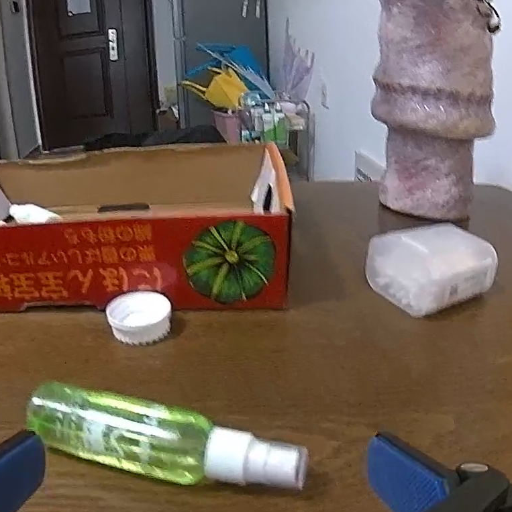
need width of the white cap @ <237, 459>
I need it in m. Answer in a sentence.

A grasp on the white cap @ <237, 459> requires a jaw opening of about 0.019 m.

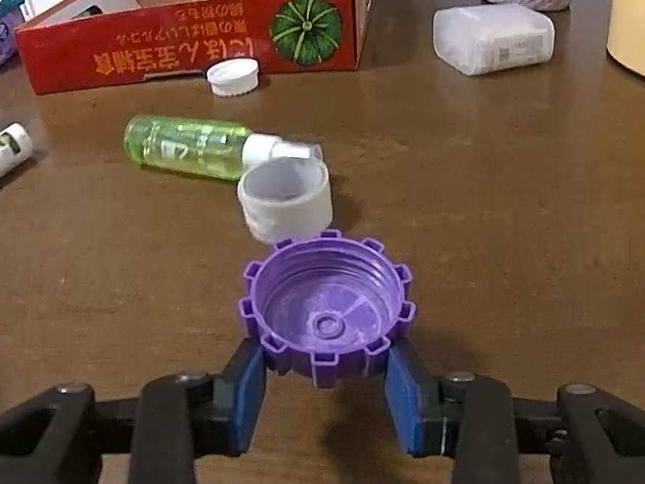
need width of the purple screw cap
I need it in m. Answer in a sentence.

A grasp on the purple screw cap requires a jaw opening of about 0.047 m.

